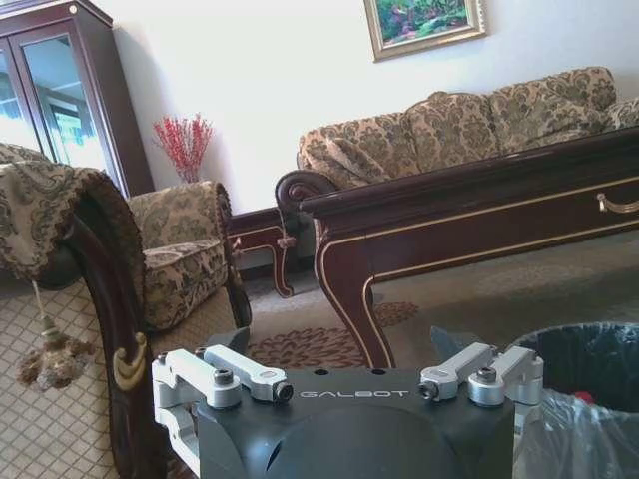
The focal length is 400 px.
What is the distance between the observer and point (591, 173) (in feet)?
2.678

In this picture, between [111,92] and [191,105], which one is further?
[191,105]

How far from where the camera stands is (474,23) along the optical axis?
2711mm

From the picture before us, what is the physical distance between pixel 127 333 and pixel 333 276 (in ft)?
1.438

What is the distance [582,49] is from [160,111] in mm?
3028

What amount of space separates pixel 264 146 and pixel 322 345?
190.1cm

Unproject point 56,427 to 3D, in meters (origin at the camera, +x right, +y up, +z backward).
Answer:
(-0.476, -0.329, -0.701)

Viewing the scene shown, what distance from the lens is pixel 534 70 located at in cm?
274.0

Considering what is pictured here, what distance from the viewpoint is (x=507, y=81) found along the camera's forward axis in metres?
2.759

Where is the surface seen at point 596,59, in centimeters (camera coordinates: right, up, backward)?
(191.5, 129.0, -270.9)

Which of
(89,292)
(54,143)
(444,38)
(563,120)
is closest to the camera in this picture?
(89,292)

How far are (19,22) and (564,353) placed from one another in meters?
3.270

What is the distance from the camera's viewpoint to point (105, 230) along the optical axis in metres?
0.741

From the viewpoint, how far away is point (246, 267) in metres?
2.896

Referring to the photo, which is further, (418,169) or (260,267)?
(260,267)

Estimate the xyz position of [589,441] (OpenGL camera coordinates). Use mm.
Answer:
(252, -184, -365)

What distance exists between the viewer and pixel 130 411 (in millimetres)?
744

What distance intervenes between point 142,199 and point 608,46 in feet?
10.367

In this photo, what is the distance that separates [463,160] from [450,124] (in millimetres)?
270

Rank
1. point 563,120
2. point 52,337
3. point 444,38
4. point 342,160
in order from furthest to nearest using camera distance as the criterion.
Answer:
point 444,38
point 563,120
point 342,160
point 52,337

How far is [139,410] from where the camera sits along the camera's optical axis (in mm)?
769

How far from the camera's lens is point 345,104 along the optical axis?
282.7 centimetres
